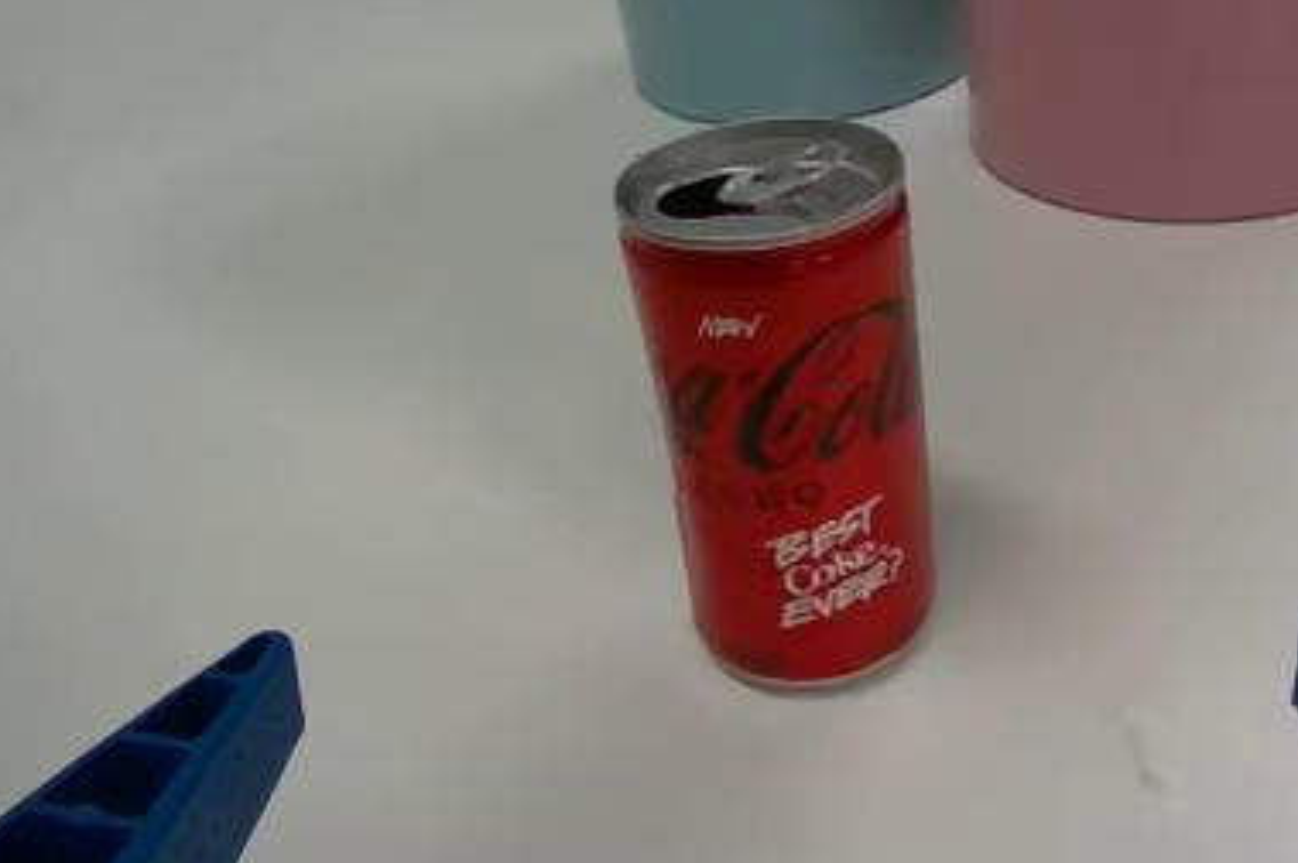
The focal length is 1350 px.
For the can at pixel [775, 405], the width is 47 millimetres.
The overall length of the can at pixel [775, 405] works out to 110 millimetres.
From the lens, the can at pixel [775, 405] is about 233 millimetres away.
